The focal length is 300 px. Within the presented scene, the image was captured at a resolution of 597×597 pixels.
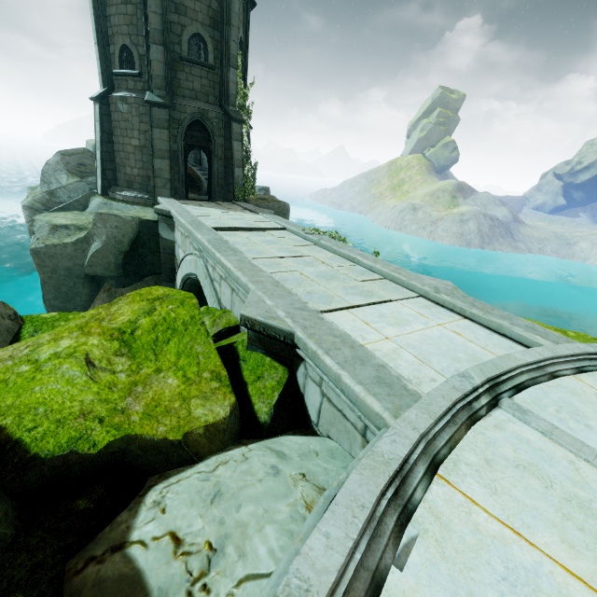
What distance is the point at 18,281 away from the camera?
20.1 m

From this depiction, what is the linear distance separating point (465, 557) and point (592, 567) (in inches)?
33.4

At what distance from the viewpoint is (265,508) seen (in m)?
2.56

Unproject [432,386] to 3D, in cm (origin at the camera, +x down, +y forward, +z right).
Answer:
(107, 362, 162)

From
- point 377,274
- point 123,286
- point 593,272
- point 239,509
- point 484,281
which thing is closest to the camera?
point 239,509

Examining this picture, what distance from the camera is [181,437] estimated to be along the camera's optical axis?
3.01 meters

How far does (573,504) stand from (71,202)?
63.1 feet

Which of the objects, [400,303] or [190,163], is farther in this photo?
[190,163]

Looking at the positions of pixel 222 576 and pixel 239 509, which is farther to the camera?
pixel 239 509

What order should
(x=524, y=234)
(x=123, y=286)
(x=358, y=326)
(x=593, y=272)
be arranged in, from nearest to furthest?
1. (x=358, y=326)
2. (x=123, y=286)
3. (x=593, y=272)
4. (x=524, y=234)

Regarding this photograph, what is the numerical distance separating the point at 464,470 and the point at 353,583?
1380 mm

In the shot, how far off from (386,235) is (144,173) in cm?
3838

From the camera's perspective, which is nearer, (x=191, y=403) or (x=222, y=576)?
(x=222, y=576)

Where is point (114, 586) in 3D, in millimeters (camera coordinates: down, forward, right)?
(1956, 2029, -1252)

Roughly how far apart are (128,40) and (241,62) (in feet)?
15.9

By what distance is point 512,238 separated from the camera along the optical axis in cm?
4188

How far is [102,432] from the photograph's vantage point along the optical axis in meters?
2.77

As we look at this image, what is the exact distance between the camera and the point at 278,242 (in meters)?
9.29

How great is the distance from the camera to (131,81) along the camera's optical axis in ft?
42.2

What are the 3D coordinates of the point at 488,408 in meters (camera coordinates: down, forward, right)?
(1.17, 3.19, 2.03)

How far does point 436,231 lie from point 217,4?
37.2 meters

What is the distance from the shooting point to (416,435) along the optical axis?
2541 mm

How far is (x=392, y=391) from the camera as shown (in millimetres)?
3092
